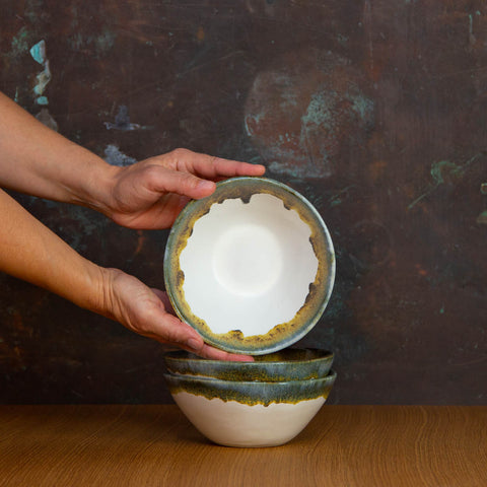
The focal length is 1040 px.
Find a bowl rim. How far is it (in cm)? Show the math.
Pixel: (176, 270)
Opposite edges: (192, 201), (299, 339)
Size in pixels = sqrt((299 - 192)^2 + (339 - 201)^2) = 175 px
True size ≈ 17.0 cm
Depth = focal length * true size / size in pixels = 1040 * 17.0 / 175 = 101.0 cm
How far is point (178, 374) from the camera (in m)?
0.96
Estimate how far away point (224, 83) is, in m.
1.17
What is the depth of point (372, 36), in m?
1.17
